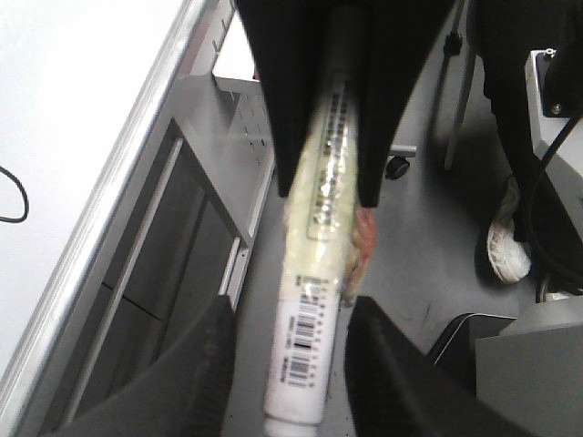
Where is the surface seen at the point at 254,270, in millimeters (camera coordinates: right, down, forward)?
(-97, 183, 1167)

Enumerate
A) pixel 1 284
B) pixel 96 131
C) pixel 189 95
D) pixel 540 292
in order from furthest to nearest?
pixel 540 292
pixel 189 95
pixel 96 131
pixel 1 284

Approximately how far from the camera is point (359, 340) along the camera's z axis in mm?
100

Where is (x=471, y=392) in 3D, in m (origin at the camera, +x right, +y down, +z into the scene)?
(0.344, 0.370, 0.871)

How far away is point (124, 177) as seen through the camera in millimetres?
339

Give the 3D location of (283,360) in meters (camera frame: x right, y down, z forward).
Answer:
(-0.002, 0.036, 0.101)

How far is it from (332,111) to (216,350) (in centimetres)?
6.3

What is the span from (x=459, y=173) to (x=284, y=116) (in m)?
1.206

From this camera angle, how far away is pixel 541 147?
411 mm

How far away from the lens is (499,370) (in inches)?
29.00

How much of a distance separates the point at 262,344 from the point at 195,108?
0.717 meters

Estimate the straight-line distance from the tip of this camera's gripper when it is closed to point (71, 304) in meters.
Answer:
0.234

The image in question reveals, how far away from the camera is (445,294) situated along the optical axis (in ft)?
3.524

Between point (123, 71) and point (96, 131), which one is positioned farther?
point (123, 71)

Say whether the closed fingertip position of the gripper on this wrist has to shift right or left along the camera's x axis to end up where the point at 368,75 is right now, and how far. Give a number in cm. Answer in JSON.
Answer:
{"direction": "right", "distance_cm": 1.9}

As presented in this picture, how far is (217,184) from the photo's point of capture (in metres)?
0.593

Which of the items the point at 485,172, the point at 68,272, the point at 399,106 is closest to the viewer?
the point at 399,106

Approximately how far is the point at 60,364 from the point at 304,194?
27.9 centimetres

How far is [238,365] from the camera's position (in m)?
1.060

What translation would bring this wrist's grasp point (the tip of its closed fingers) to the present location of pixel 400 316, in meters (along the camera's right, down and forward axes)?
(0.256, 0.240, 0.947)

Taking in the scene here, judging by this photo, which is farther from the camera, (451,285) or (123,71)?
(451,285)

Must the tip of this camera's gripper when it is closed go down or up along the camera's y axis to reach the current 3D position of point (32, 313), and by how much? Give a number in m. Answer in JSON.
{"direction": "down", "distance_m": 0.037}

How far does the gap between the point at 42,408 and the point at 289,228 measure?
0.276 m

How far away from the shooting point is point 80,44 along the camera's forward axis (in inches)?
13.08

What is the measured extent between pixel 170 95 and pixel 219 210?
0.861 ft

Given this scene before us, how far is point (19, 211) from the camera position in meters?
0.286

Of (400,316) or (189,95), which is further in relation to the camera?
(400,316)
